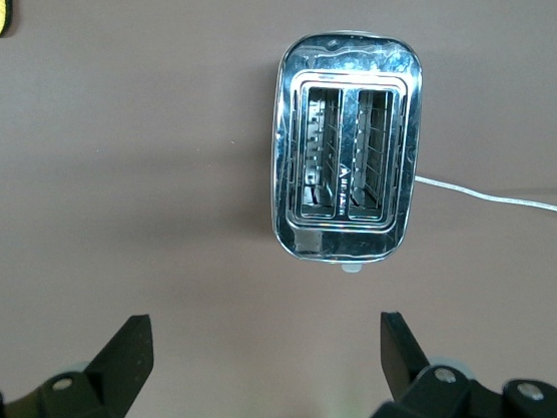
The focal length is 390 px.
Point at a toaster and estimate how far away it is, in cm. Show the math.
Pixel: (348, 162)
Endpoints: (335, 262), (353, 33)
Size in pixels = √((353 - 335)² + (262 - 33)²) = 230 px
Actual size ≈ 24.5 cm
Distance from the camera = focal length · actual size / size in pixels = 390 · 24.5 / 230 = 41.5 cm
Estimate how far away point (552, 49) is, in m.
0.560
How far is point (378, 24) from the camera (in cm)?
55.5
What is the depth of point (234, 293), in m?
0.637
